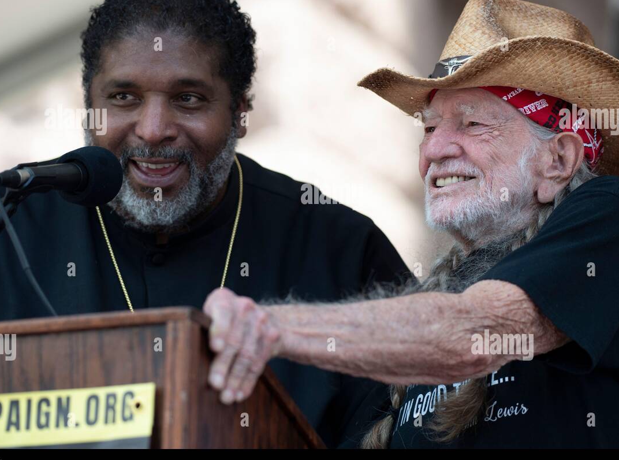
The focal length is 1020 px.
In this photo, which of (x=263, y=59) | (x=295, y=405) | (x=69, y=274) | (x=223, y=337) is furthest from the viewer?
(x=263, y=59)

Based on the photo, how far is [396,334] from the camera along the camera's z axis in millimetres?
2225

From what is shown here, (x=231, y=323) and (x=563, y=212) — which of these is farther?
(x=563, y=212)

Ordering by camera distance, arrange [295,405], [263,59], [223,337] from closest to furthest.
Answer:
1. [223,337]
2. [295,405]
3. [263,59]

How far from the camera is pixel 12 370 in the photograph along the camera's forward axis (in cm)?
194

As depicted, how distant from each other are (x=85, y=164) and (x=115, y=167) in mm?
110

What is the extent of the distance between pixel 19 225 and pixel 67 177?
1.32m

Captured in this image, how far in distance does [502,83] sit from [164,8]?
1.28 metres

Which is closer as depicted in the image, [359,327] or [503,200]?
[359,327]

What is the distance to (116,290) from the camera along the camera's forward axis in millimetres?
3647

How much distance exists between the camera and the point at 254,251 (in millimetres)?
3793

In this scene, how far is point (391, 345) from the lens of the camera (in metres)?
2.22

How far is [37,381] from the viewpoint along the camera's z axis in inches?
75.3

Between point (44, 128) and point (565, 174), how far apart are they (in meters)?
3.98

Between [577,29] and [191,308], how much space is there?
1.91 m

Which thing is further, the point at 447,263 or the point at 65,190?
the point at 447,263

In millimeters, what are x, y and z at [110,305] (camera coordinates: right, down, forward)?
(-698, 267, 3587)

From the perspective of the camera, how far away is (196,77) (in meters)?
3.54

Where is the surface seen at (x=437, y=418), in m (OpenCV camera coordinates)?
(0.36, 0.53, 2.84)

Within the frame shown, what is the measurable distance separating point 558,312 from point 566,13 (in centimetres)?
130

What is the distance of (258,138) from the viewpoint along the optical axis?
6.07m

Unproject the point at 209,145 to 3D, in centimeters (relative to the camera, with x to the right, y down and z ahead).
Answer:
(-36, -30, 362)
